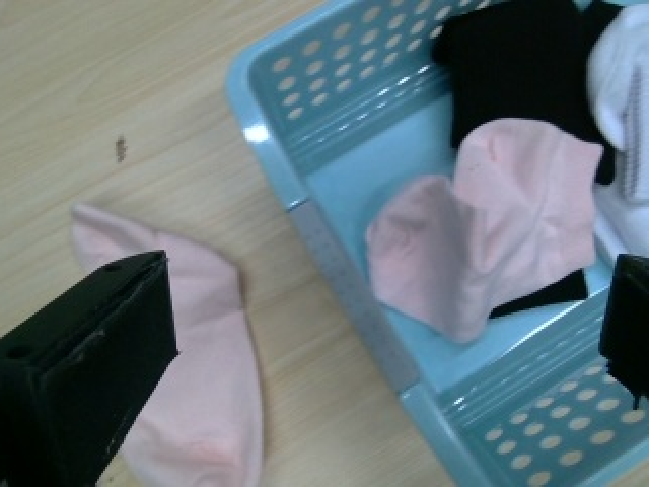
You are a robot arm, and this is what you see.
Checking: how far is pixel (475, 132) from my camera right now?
22.4 cm

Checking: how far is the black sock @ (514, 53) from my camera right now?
22.4 cm

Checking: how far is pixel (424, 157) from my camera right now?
25.1 cm

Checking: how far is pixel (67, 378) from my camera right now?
6.2 cm

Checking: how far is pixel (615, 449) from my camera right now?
15.9 cm

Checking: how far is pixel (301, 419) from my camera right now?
24.1 cm

